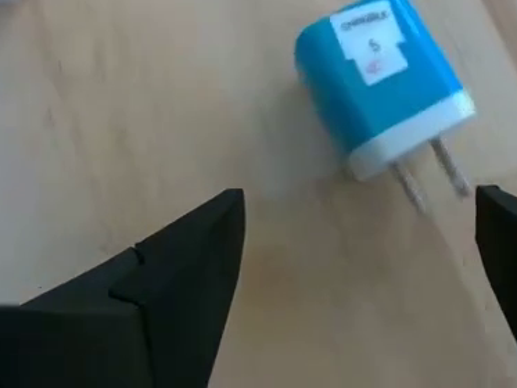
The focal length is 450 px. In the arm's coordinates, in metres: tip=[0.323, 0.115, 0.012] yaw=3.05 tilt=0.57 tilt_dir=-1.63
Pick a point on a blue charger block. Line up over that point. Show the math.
Blue charger block: pixel (380, 76)
Where the gripper would land: (364, 216)
Gap right in the picture ≈ 0.002 m
Gap up in the picture ≈ 0.031 m
Picture right, in the arm's axes = (cos(yaw), sin(yaw)) = (cos(3.05), sin(3.05)) = (-0.996, 0.091)
Picture up, in the arm's axes = (-sin(yaw), cos(yaw)) = (-0.091, -0.996)
Move = gap right · picture right + gap up · picture up = 0.002 · (-0.996, 0.091) + 0.031 · (-0.091, -0.996) = (-0.005, -0.031) m
Goal = tip + move = (0.323, 0.115) + (-0.005, -0.031) = (0.318, 0.084) m
Length of the move = √((-0.005)² + (-0.031)²) = 0.031 m
Lined up already (within 0.02 m)? 0.031 ≥ 0.02, so no
